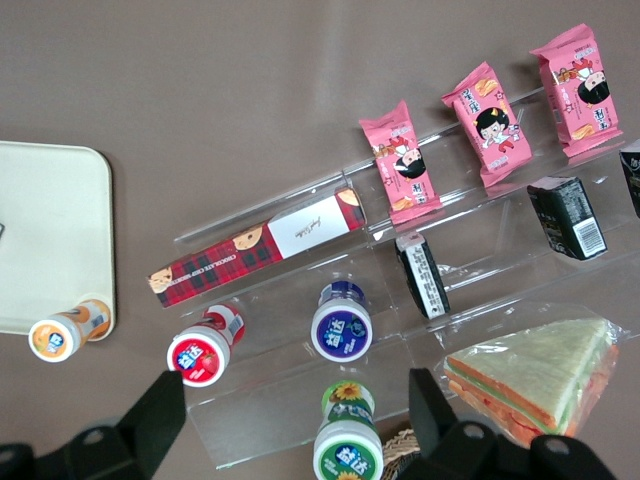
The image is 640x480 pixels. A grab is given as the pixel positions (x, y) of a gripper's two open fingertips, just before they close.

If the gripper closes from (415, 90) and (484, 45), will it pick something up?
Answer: No

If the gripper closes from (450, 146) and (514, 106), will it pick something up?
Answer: Yes

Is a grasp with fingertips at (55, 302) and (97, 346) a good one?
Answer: Yes

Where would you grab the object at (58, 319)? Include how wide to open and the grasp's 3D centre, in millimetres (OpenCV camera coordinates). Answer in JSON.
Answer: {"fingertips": [[51, 302], [94, 353]], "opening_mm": 84, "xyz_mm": [-320, 112, 486]}

